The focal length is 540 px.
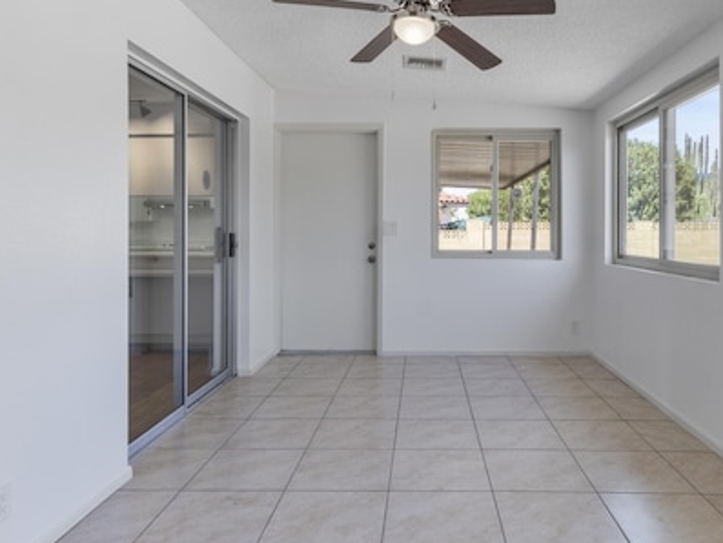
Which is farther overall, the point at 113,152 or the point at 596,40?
the point at 596,40

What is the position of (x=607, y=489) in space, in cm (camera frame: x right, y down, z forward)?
(113, 99, 243)

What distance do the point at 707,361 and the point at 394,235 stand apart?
277 cm

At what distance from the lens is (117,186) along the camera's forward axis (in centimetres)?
247

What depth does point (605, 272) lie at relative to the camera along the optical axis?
4.46 meters

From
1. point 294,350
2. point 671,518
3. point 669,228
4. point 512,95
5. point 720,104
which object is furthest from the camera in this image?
point 294,350

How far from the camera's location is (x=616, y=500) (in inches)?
91.9

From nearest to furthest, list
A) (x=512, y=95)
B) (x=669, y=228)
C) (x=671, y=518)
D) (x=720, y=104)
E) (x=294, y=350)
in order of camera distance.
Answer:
(x=671, y=518) → (x=720, y=104) → (x=669, y=228) → (x=512, y=95) → (x=294, y=350)

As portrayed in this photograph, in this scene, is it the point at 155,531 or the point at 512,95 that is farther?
the point at 512,95

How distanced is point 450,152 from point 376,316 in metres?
1.71

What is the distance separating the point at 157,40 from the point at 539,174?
352 cm

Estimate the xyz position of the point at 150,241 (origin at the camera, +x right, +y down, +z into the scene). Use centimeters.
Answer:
(-112, -17, 308)

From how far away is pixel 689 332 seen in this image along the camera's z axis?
9.94 ft

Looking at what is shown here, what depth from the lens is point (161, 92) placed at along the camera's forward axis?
3116 millimetres

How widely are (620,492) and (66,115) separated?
9.08 ft

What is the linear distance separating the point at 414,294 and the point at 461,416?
66.8 inches

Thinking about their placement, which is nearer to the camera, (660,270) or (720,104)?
(720,104)

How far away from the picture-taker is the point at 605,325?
4.49 metres

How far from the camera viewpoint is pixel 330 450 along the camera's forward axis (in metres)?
3.00

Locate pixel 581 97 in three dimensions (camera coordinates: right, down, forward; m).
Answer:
(1.89, -1.49, 4.34)

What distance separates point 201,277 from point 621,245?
11.0ft

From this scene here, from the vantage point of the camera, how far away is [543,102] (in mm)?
4613

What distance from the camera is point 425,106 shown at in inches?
189
